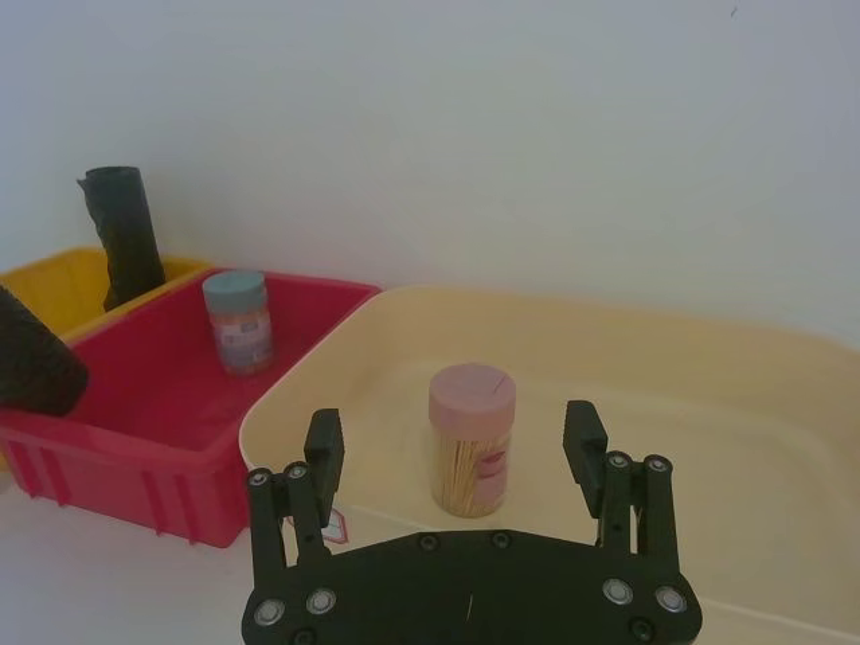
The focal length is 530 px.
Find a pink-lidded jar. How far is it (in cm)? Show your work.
Position in the image: (473, 395)
Edge pixels: (472, 363), (472, 516)
Apparent size = 516 - 363 = 153 px
Actual size ≈ 9.2 cm
Depth = focal length * actual size / apparent size = 530 * 9.2 / 153 = 31.9 cm
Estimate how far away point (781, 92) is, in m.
0.334
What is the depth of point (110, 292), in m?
0.479
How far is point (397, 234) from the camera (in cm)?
45.8
